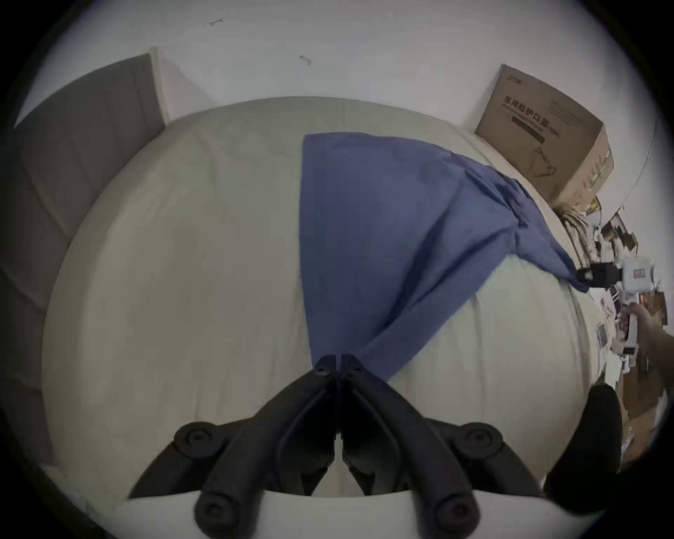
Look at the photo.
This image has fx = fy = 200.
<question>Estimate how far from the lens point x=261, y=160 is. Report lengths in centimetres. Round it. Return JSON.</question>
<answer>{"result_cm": 32}</answer>
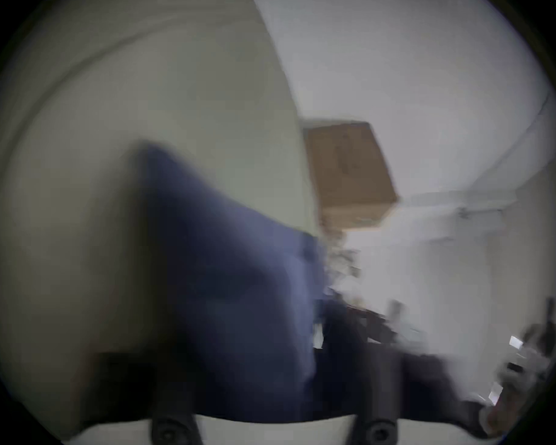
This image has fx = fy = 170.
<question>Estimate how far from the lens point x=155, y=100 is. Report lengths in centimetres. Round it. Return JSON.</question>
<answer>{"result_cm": 6}</answer>
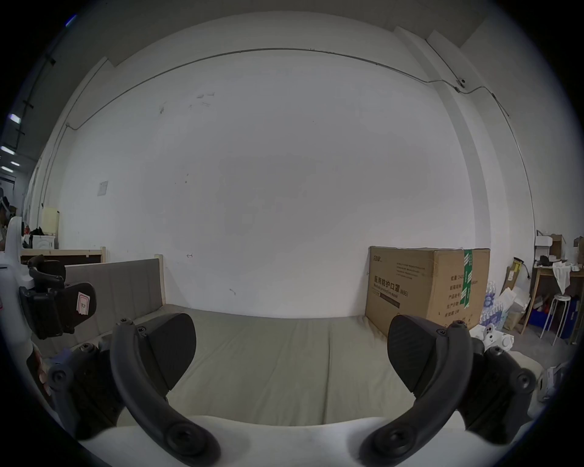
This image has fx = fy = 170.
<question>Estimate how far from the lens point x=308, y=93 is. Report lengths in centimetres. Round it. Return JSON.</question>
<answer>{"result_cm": 114}</answer>
